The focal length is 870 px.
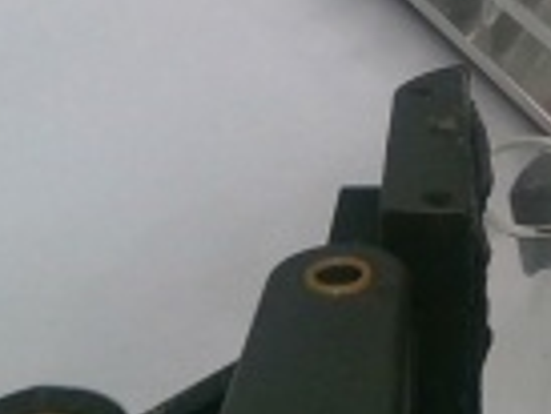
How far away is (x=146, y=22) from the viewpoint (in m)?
0.315

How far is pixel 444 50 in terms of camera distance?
1.041 feet

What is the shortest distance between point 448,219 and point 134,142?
21.2cm

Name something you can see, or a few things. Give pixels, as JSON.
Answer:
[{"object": "uncapped clear test tube", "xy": [524, 307]}]

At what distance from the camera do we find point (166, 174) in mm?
274

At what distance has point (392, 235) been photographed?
0.080 metres

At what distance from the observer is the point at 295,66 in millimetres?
306

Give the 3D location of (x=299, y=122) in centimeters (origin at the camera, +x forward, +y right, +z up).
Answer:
(29.1, 0.9, 2.8)

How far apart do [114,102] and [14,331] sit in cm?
8.3

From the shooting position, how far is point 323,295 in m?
0.071

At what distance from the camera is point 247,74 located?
30.3 centimetres

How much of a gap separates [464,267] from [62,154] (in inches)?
8.43

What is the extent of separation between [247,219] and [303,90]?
57 mm

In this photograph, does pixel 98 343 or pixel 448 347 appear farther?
pixel 98 343

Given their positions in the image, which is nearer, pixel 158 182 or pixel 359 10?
pixel 158 182

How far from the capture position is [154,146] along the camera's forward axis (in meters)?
0.281

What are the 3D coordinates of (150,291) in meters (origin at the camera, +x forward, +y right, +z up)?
(0.250, -0.032, -0.022)
